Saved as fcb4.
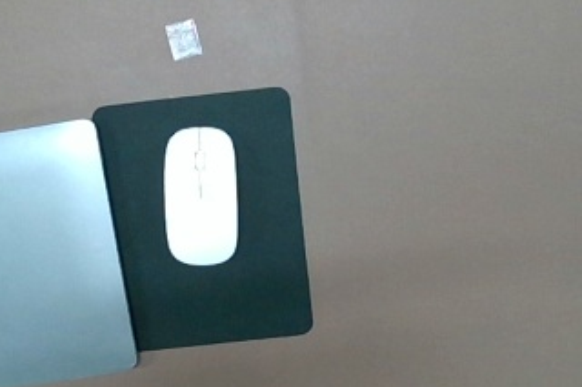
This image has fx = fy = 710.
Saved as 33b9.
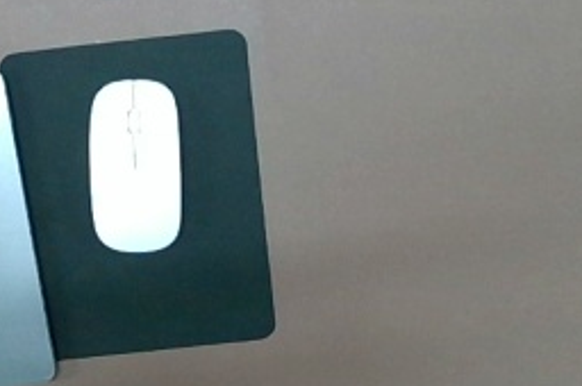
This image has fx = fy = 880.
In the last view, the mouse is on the left.
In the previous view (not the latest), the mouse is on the left.
